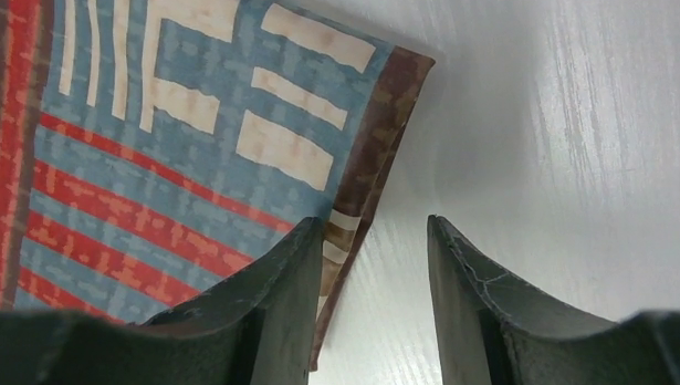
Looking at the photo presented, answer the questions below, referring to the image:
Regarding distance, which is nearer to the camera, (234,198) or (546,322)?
(546,322)

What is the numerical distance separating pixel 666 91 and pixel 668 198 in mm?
33

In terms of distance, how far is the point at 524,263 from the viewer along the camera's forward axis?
0.508 feet

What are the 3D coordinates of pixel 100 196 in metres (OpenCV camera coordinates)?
(-0.084, 0.001, 0.176)

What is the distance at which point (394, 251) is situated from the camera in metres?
0.167

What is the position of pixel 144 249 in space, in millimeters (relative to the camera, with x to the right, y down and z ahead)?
(-69, 20, 177)

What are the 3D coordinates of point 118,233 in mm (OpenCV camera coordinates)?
(-79, 15, 178)

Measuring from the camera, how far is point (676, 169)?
130mm

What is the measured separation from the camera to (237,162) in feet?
0.506

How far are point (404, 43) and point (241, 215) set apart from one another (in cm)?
7.6

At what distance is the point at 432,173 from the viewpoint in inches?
5.97

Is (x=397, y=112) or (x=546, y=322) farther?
(x=397, y=112)

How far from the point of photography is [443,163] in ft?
0.490

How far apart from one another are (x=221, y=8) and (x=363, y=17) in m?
0.040

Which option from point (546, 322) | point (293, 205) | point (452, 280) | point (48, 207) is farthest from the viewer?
point (48, 207)

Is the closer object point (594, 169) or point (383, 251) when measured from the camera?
point (594, 169)

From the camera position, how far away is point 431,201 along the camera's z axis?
156mm

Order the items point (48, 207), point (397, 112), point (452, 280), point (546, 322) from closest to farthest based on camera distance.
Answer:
point (546, 322), point (452, 280), point (397, 112), point (48, 207)

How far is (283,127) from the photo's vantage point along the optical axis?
14.3 cm

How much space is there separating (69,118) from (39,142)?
0.016m

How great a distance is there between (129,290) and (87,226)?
0.091 ft

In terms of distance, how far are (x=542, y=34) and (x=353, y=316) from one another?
0.386 ft

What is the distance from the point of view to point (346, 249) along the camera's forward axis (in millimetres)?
154
